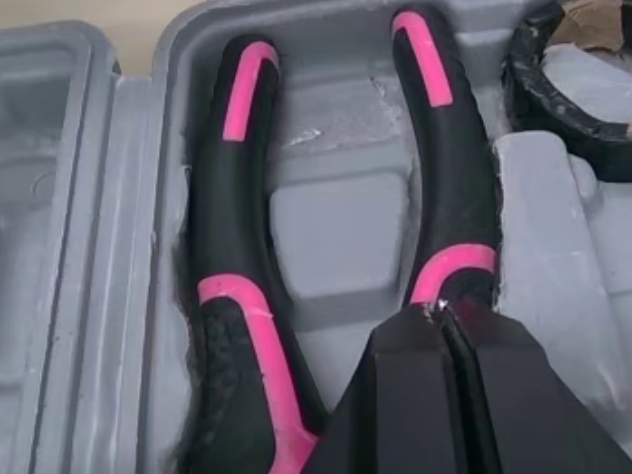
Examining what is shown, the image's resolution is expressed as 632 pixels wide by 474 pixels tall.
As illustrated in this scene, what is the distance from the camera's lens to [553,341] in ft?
0.355

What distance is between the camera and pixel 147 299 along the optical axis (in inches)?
4.79

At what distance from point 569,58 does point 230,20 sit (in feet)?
0.245

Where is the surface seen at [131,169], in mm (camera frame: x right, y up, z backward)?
(-35, 13, -141)

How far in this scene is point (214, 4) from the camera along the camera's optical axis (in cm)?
16.2

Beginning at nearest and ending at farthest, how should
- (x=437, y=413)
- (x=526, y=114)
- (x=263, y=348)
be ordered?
(x=437, y=413) < (x=263, y=348) < (x=526, y=114)

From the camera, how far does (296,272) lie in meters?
0.136

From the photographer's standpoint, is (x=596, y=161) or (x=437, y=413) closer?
(x=437, y=413)

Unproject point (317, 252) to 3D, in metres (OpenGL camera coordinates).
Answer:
(0.001, -0.003, -0.137)

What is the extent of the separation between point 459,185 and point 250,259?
3.9 cm

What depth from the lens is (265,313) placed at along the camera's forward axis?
0.391 feet

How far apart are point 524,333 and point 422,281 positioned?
0.102 ft

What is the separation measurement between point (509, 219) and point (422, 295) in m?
0.022

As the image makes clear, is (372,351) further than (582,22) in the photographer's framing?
No

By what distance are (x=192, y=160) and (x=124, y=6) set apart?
7.9 centimetres

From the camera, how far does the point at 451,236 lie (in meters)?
0.120

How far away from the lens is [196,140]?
5.84 inches

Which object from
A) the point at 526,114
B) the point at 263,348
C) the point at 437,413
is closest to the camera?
the point at 437,413

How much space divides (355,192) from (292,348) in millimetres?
38

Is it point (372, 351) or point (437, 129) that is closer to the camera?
point (372, 351)

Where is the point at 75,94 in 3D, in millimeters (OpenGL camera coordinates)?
(-49, 29, -151)

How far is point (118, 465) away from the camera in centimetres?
10.8

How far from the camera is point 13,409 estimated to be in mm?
128
